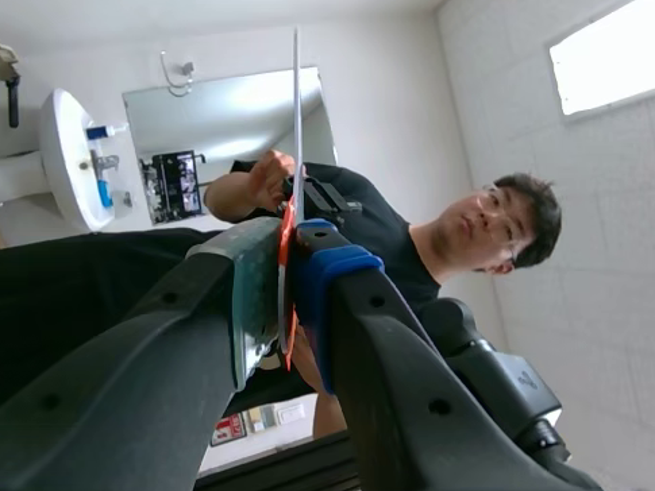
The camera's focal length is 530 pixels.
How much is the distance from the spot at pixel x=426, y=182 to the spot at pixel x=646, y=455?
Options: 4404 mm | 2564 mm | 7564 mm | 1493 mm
1493 mm

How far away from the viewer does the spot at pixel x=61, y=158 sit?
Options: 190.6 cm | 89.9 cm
190.6 cm

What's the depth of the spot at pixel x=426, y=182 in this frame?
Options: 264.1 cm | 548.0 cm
264.1 cm

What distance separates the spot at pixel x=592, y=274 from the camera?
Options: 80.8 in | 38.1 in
80.8 in

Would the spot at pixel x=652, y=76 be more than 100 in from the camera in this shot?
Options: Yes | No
No

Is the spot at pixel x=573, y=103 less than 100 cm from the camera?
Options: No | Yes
No

